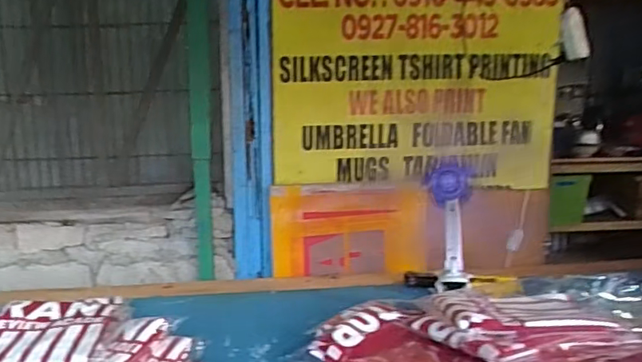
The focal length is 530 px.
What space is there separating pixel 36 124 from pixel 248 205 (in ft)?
2.115

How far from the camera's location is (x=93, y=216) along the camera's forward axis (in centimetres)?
140.8

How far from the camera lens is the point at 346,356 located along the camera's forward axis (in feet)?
2.670

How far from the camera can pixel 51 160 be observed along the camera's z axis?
4.705 feet

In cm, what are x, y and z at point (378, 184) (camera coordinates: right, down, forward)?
(15.8, 1.2, 153.8)

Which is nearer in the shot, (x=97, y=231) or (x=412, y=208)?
(x=97, y=231)

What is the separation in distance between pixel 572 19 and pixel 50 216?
1399mm

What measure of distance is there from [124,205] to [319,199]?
0.548 meters

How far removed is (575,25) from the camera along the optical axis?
1.320 metres

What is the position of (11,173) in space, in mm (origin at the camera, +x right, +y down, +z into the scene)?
(-881, -25, 1410)

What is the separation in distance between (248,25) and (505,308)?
0.951m

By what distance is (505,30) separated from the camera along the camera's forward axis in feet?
5.115

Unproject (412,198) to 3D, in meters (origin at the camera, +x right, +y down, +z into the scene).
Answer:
(0.255, 0.054, 1.566)

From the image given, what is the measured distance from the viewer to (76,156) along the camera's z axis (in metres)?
1.446

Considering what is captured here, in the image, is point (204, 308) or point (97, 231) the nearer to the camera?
point (204, 308)

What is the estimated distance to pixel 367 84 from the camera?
58.78 inches

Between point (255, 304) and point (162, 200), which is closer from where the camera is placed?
point (255, 304)

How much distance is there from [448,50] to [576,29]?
0.308 meters

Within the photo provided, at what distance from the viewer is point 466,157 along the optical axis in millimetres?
1607

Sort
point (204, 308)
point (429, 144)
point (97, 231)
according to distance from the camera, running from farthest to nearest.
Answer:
point (429, 144)
point (97, 231)
point (204, 308)

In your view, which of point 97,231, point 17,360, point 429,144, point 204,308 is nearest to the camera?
point 17,360

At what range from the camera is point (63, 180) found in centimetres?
144.4

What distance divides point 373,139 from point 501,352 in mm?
848
